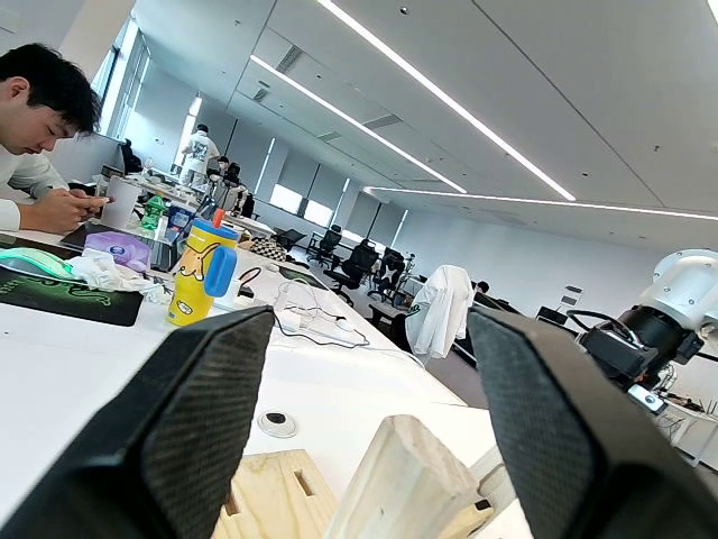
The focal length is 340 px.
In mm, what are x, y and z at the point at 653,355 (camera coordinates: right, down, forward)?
(214, 45, 253)

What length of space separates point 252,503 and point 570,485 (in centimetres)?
33.7

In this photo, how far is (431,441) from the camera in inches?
5.03

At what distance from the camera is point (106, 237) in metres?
0.767

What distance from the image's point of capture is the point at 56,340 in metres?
0.473

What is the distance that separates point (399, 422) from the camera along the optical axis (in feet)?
0.423

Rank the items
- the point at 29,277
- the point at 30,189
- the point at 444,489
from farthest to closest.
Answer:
1. the point at 30,189
2. the point at 29,277
3. the point at 444,489

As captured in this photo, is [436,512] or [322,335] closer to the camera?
[436,512]

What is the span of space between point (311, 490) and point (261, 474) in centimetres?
5.5

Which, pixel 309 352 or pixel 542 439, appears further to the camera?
pixel 309 352

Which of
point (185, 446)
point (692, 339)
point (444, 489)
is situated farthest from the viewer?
point (692, 339)

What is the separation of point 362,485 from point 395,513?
19mm

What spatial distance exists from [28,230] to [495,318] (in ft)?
3.713

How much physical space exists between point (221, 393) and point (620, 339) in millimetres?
279

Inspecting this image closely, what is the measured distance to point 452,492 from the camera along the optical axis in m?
0.111

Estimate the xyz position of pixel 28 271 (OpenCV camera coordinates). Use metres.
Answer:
(-0.616, -0.043, 0.616)

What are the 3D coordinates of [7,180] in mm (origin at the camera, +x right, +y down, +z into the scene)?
(-1076, -343, 1000)

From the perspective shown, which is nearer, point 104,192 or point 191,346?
point 191,346

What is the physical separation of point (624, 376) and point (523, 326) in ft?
0.797

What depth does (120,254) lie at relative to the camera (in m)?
0.760

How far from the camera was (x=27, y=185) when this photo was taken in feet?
3.584

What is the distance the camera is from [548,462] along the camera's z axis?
6.2 cm

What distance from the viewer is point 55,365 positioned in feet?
1.388
